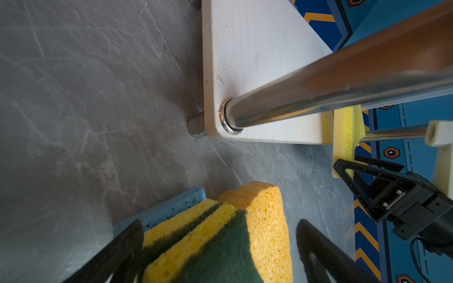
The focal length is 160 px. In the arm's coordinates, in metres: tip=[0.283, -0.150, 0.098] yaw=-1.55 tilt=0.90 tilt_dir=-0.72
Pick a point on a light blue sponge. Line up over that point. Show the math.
Light blue sponge: pixel (159, 213)
Spot straight below the gripper: (194, 218)
Error right in the image ≈ -0.013 m
Error up in the image ≈ -0.002 m
Image right, in the arm's axes = (cos(yaw), sin(yaw)) = (cos(-1.55), sin(-1.55)) = (0.021, -1.000)
Image up, in the arm's axes = (-sin(yaw), cos(yaw)) = (1.000, 0.021)
Move = error right × image right + error up × image up = -0.013 × (0.021, -1.000) + (-0.002) × (1.000, 0.021) = (-0.002, 0.013) m
New position = tip + move = (0.283, -0.150) + (-0.002, 0.013) = (0.281, -0.137) m
Length of the move = √((-0.002)² + 0.013²) = 0.013 m
Lined up already (within 0.02 m)? 0.013 < 0.02, so yes
